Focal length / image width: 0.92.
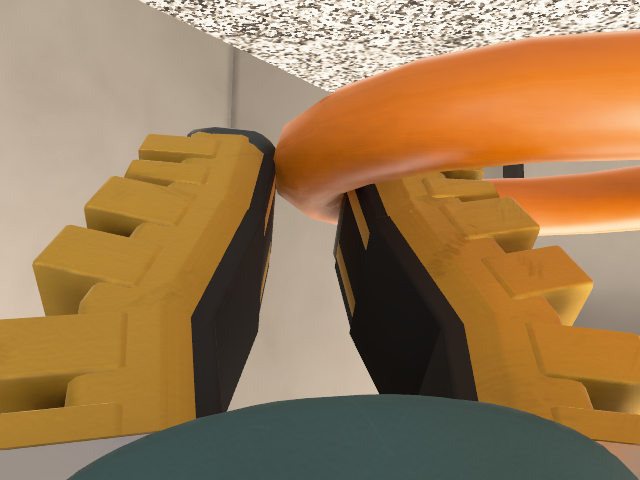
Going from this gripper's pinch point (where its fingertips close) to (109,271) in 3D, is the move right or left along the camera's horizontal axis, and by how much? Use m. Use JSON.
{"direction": "left", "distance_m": 0.025}

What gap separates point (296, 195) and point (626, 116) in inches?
2.27

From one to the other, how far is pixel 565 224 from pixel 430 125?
9.1cm

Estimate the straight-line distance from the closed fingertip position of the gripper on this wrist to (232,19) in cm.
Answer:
61.0

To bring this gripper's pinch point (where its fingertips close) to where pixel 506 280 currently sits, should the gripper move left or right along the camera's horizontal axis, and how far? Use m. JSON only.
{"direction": "right", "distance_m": 0.029}

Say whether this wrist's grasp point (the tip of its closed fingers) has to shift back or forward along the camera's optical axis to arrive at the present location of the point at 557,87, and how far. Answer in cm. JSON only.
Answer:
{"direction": "back", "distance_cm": 4.9}

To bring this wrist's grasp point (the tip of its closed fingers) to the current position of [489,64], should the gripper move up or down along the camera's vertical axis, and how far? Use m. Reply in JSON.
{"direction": "up", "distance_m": 0.020}

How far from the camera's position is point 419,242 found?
94 millimetres

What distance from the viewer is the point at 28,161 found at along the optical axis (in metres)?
1.685

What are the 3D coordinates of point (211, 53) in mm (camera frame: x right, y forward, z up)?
(-413, 2257, 710)

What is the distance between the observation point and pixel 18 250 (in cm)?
165.1

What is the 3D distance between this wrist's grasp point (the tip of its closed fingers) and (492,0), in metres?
0.583

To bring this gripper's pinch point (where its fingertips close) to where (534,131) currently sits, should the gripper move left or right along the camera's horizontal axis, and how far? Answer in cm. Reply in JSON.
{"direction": "right", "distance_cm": 2.8}

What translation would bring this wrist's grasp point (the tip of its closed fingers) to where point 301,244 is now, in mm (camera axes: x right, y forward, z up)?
(-61, 1921, -17)

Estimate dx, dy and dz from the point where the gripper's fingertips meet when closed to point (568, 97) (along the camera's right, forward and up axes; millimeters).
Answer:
(31, -49, 15)

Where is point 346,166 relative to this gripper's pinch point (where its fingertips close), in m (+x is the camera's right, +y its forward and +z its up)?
(0.006, -0.029, 0.009)

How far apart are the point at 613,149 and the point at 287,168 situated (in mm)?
51

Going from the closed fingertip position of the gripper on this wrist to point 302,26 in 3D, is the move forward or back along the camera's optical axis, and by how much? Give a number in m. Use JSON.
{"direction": "forward", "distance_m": 0.563}

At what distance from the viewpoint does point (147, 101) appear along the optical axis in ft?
6.613

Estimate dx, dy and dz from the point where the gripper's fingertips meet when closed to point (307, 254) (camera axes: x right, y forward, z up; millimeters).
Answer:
(-40, 1900, -51)
